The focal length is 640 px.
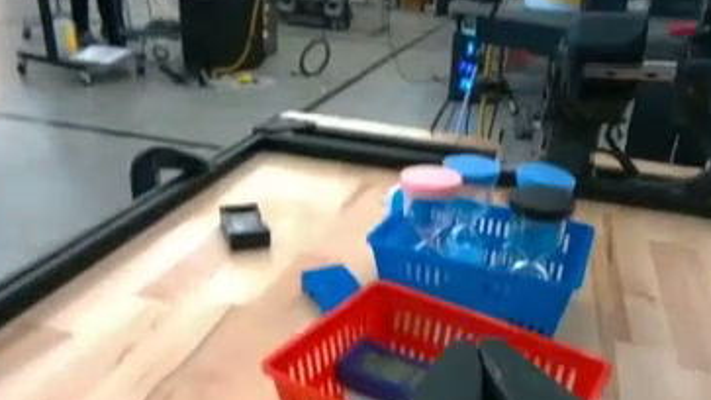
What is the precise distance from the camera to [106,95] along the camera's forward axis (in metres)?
4.055

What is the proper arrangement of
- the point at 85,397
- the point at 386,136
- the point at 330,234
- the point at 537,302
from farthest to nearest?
the point at 386,136 → the point at 330,234 → the point at 537,302 → the point at 85,397

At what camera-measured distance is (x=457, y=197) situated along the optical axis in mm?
445

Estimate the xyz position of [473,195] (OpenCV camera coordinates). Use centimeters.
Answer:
(8.5, -0.3, 45.3)

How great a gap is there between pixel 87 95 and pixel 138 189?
3.693 meters

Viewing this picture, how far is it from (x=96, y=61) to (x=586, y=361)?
4476 mm

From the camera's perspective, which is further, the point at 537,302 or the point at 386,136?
the point at 386,136

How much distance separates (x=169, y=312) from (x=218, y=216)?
16.3cm

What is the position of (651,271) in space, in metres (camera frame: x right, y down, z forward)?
(0.264, 0.063, 0.539)

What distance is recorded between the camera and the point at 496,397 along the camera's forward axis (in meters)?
0.079

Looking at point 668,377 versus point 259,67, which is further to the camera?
point 259,67

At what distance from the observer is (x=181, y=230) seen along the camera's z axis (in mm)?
580

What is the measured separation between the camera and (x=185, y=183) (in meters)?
0.647

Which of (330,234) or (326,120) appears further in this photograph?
(326,120)

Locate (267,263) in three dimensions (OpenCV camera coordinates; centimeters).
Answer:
(-7.2, 5.3, 53.2)

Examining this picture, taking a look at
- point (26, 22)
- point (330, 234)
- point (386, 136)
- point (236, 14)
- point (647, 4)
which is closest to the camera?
point (330, 234)

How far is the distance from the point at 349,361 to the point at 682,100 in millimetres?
230

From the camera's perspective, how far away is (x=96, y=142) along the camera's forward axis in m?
3.294

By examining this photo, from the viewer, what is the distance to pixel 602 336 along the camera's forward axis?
44.6 centimetres

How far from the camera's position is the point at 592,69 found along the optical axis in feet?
1.091

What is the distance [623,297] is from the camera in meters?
0.498

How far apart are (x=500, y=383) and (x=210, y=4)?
4618 mm

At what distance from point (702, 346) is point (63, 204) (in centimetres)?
260.0
